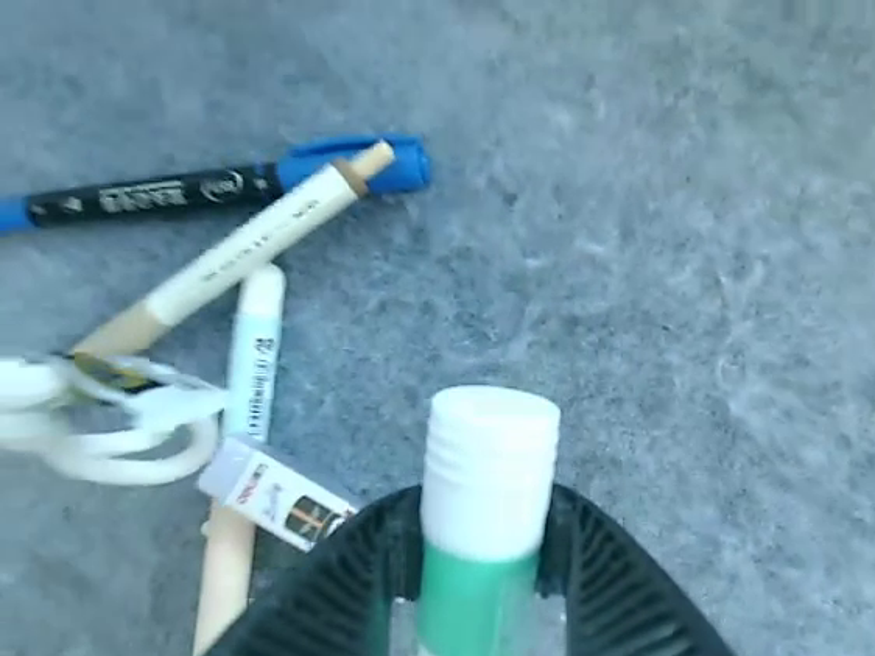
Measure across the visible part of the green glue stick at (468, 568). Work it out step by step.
Physical span ~ 1.9 cm
Endpoints: (422, 564), (535, 575)
Apparent span = sqrt((535 - 422)**2 + (575 - 564)**2) = 114 px
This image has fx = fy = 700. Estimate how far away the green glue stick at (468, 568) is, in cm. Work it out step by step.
Depth = focal length * physical span / apparent span = 700 * 1.9 / 114 = 11.7 cm
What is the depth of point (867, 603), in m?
0.184
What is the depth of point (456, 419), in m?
0.109
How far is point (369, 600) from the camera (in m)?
0.099
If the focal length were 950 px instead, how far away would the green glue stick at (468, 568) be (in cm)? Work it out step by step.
Depth = focal length * physical span / apparent span = 950 * 1.9 / 114 = 15.8 cm
